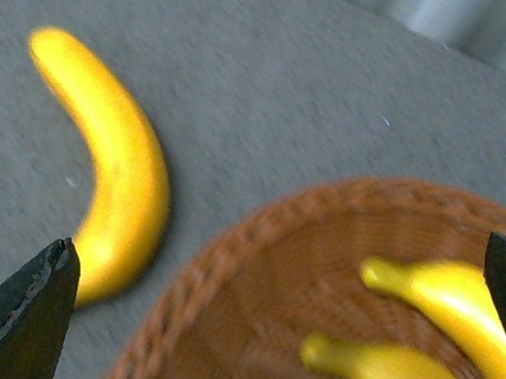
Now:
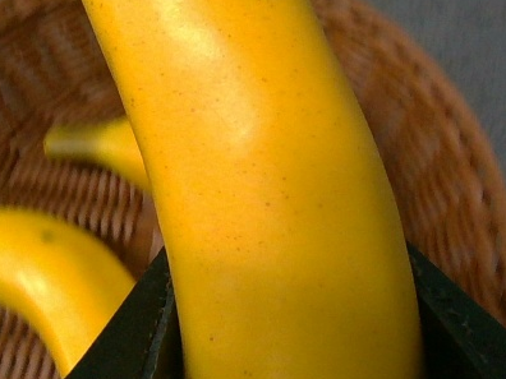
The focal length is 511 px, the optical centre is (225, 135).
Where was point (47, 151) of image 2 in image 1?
[304, 359]
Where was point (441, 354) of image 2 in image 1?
on the gripper
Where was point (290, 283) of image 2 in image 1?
out of view
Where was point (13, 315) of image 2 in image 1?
out of view
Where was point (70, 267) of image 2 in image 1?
out of view
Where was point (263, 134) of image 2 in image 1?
out of view
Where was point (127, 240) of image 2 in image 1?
out of view
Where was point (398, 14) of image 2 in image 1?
out of view
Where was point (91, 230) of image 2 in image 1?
out of view
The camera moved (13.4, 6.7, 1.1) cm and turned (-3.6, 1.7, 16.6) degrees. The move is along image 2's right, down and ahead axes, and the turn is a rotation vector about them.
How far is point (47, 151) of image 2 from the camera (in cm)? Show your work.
Same point in image 1: (304, 359)
Lens distortion: small
Corrected for the turn = (304, 359) rotated by (3.6, -1.7, -16.6) degrees = (341, 292)
Shift in x = 341 − 47 = 294 px
Pixels from centre = 341 − 225 = 116 px
Depth = (focal length × move right − pixels from centre × move ahead) / shift = (511 × 13.4 − 116 × 1.1) / 294 = (6847.4 − 127.6) / 294 = 6719.8 / 294 = 22.9 cm
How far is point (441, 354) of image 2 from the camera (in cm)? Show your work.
Same point in image 1: it moves with the camera, so can't triangulate
Estimated depth ≈ 7.7 cm
